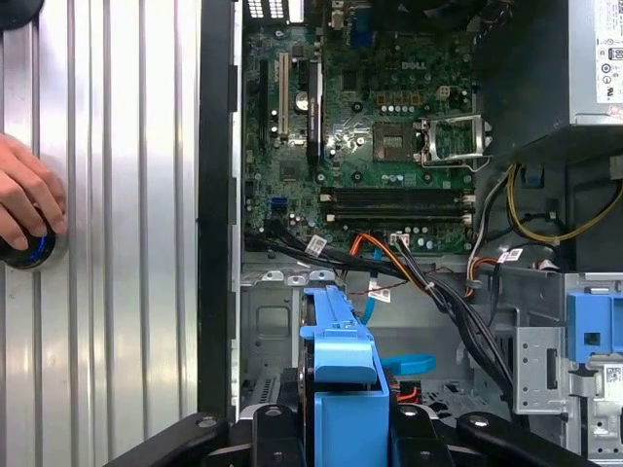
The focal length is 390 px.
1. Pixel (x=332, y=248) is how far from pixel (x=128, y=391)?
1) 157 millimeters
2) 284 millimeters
2)
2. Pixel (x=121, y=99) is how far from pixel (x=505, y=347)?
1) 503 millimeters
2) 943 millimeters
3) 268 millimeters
1)
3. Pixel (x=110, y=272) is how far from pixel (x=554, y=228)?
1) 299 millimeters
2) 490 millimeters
2)
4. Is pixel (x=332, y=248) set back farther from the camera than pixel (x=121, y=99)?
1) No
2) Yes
1)
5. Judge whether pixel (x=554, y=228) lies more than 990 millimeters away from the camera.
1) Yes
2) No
2)
